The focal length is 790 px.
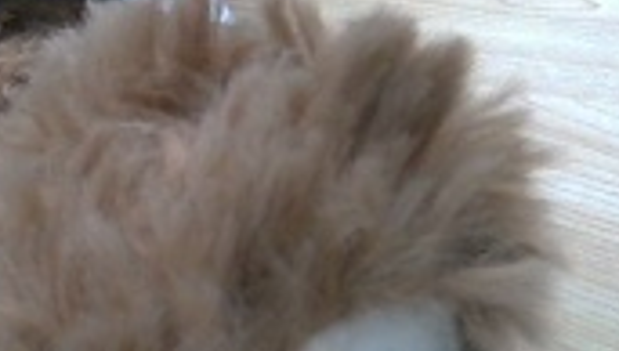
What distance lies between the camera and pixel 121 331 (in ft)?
0.222

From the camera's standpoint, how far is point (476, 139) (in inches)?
3.45

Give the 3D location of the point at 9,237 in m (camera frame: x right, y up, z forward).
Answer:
(-0.030, -0.006, 0.074)

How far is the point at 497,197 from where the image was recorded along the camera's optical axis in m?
0.087

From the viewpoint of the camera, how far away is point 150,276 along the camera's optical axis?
7.1 cm

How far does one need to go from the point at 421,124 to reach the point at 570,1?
21.3cm

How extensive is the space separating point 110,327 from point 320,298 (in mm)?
20

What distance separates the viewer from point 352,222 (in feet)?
0.257

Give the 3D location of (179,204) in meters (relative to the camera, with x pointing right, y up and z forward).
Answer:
(-0.013, -0.003, 0.075)

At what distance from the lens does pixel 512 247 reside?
0.285ft

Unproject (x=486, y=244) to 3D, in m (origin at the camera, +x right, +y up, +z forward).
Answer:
(0.017, -0.007, 0.085)

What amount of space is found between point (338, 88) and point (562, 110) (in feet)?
0.543

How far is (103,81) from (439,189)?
37 mm

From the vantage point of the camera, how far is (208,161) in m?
0.078

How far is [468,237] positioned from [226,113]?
0.027 m

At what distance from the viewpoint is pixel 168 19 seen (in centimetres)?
8.9

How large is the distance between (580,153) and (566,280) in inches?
1.79

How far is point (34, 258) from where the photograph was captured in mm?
72
